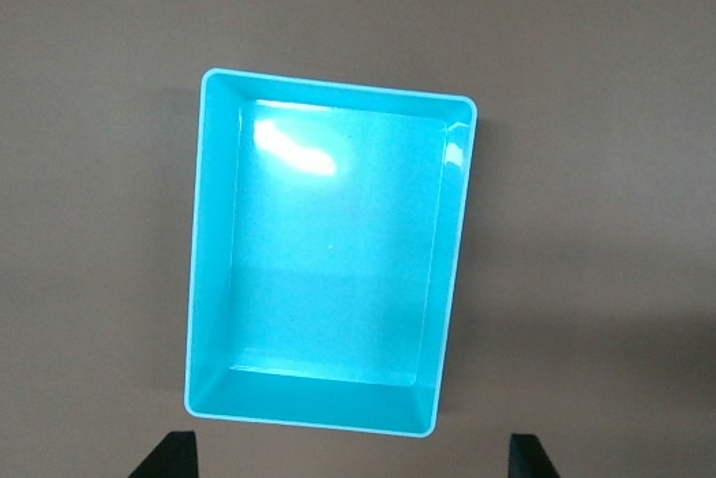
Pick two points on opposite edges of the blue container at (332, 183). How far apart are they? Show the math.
Real size ≈ 24.4 cm
Edge pixels: (194, 241), (454, 270)
Apparent size = √((454 − 194)² + (270 − 241)²) = 262 px
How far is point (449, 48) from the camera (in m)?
0.552
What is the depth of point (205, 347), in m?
0.526
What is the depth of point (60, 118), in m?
0.551
